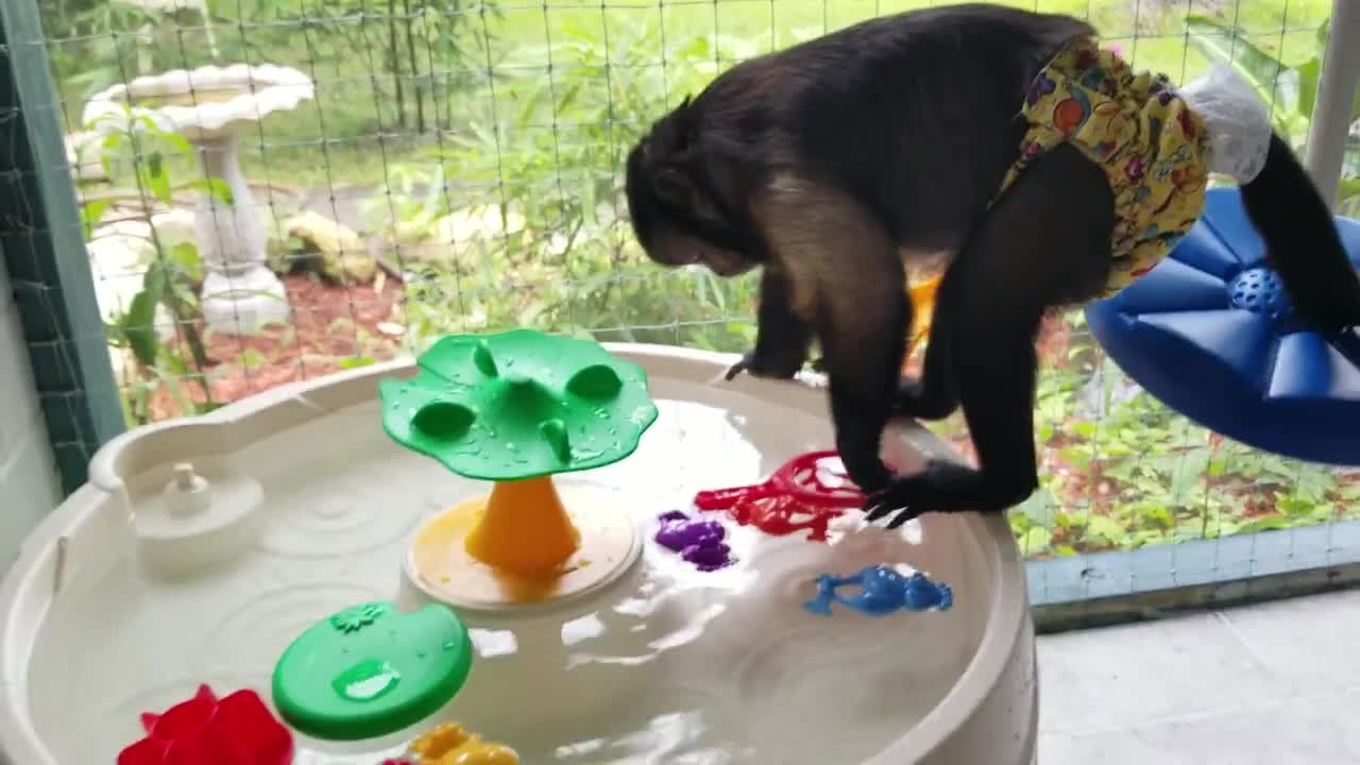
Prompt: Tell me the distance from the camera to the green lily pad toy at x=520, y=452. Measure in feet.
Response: 4 feet

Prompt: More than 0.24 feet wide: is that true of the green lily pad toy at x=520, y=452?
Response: Yes

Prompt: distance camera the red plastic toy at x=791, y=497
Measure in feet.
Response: 5 feet

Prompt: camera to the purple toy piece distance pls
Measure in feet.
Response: 5 feet

